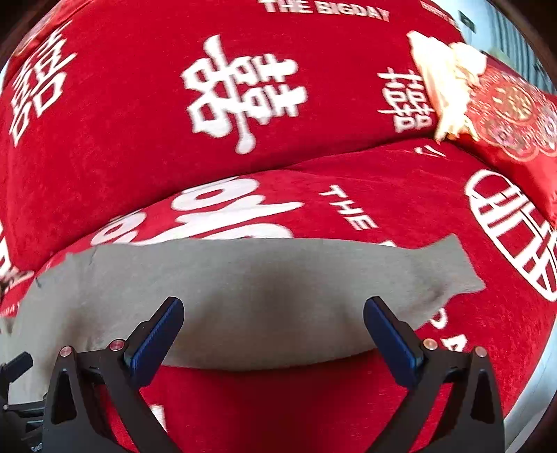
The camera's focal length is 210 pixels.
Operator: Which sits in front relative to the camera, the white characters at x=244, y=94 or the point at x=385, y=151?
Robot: The white characters at x=244, y=94, it seems.
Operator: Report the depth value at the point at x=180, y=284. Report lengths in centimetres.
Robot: 18.7 centimetres or so.
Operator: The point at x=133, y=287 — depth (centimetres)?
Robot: About 19.0 centimetres.
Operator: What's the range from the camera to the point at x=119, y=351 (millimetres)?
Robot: Depth: 58 millimetres.
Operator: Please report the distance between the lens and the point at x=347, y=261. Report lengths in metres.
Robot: Its depth is about 0.193 metres.
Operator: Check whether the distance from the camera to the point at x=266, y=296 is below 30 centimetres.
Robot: yes
